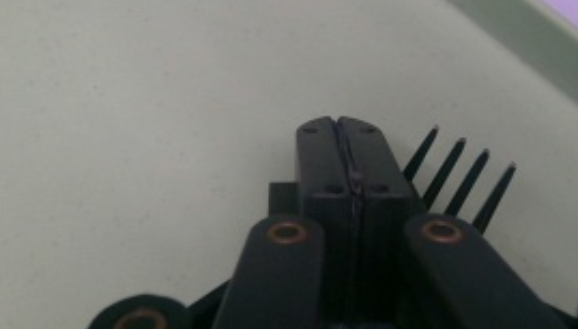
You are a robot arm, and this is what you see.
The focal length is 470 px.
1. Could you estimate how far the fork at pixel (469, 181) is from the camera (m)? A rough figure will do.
Close to 0.11m.
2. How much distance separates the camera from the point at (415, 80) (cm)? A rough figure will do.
That's 12cm.
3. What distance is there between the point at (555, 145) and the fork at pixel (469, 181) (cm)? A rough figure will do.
It comes to 2cm.
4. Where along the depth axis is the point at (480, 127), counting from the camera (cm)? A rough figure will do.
I'd estimate 12cm.
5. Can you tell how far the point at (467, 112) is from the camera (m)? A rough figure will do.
About 0.12m from the camera.
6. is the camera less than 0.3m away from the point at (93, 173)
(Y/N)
Y
